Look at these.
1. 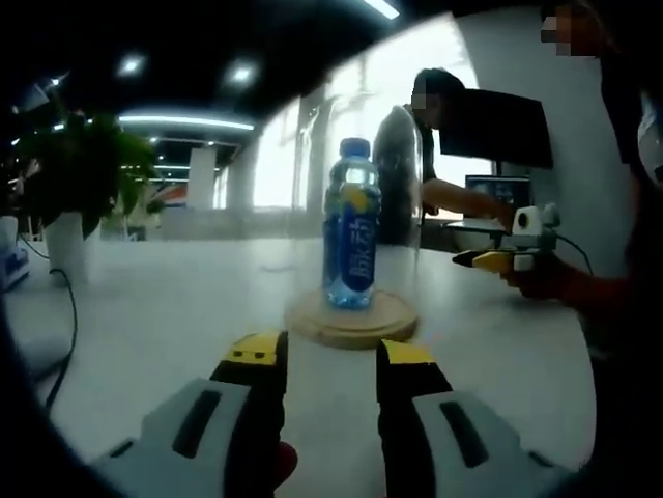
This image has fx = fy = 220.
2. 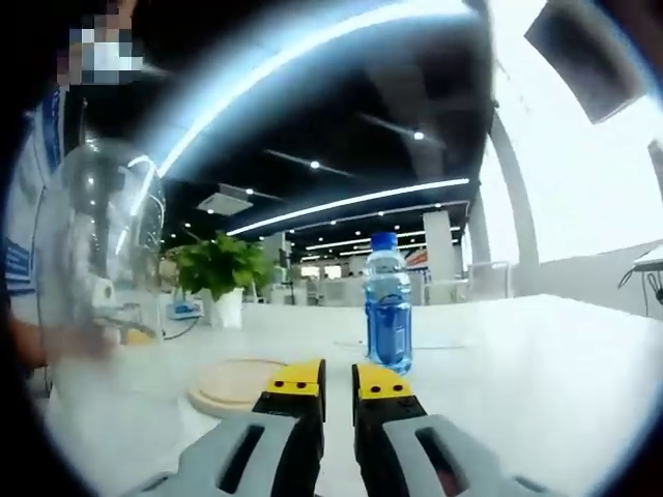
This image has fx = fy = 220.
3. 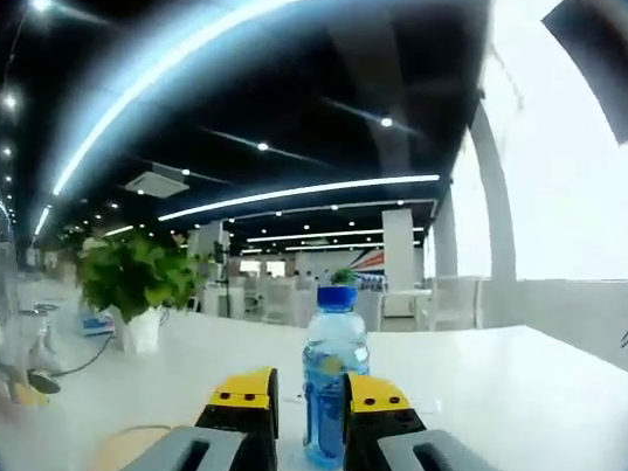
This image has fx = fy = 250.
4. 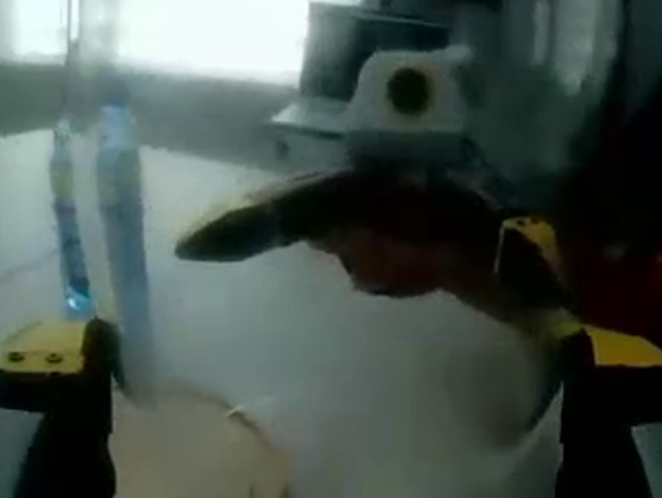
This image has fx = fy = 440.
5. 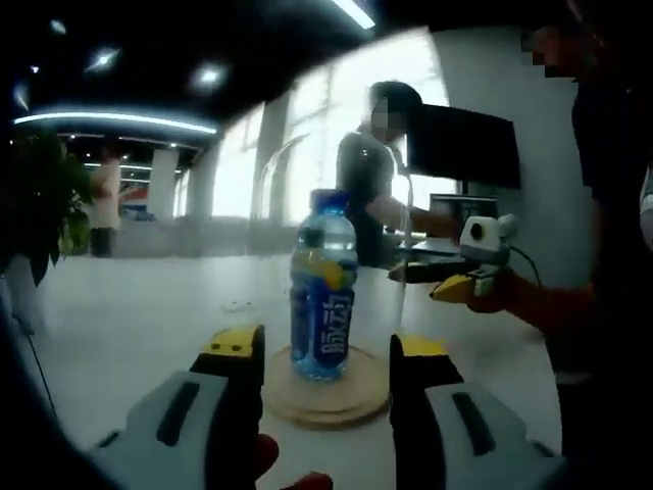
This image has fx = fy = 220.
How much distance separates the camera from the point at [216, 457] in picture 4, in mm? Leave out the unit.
238
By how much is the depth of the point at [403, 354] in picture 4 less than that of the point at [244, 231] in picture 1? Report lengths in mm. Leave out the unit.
699
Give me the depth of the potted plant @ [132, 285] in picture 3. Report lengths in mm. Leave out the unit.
459
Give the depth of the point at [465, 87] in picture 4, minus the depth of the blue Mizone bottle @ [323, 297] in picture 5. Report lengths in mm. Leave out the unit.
38
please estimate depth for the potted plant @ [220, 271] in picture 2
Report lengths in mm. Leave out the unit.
587
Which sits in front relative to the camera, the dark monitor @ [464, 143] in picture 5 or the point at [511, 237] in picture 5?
point at [511, 237] in picture 5
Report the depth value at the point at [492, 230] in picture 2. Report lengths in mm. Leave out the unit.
3003
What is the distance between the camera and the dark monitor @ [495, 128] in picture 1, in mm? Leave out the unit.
715
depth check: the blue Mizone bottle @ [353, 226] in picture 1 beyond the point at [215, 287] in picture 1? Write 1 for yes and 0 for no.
0
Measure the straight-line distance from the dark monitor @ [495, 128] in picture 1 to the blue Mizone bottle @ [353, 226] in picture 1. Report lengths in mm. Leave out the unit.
996
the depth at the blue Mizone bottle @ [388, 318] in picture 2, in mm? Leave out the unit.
273
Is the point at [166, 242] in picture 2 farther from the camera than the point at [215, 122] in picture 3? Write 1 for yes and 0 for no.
1
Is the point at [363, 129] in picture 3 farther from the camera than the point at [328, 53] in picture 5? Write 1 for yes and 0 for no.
1
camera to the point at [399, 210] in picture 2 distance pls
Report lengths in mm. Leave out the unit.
4846
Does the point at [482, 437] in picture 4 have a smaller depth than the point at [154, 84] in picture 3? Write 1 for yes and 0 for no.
1
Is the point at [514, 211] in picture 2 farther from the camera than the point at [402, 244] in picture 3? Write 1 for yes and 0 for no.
0
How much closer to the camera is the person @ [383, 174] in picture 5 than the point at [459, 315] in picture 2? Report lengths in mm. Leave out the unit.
455
